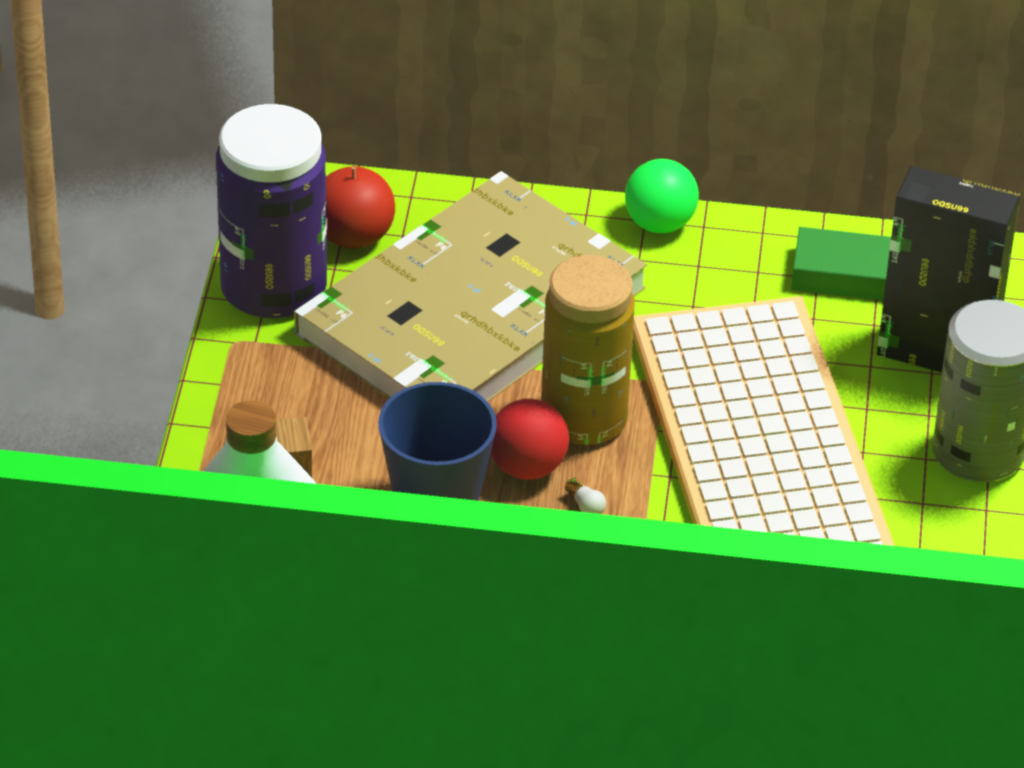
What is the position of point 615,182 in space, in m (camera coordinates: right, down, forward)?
(0.086, -0.167, 3.232)

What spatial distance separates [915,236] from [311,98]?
65.5 cm

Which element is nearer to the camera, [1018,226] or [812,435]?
[812,435]

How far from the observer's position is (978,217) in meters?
2.723

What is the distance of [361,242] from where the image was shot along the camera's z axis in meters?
2.889

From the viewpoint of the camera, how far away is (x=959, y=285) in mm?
2770

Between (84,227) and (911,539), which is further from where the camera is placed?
(84,227)

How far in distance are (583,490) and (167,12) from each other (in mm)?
1571

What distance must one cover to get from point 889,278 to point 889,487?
155mm

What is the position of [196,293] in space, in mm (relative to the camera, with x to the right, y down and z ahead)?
(-311, -89, 3836)

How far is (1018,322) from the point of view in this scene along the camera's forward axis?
2.694 meters

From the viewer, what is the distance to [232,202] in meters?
2.783

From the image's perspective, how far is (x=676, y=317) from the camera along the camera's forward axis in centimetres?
284.3

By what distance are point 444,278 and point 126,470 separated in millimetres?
825

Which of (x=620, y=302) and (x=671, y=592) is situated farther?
(x=620, y=302)

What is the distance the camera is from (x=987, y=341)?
267.9 centimetres

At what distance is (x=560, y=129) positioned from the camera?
10.499ft
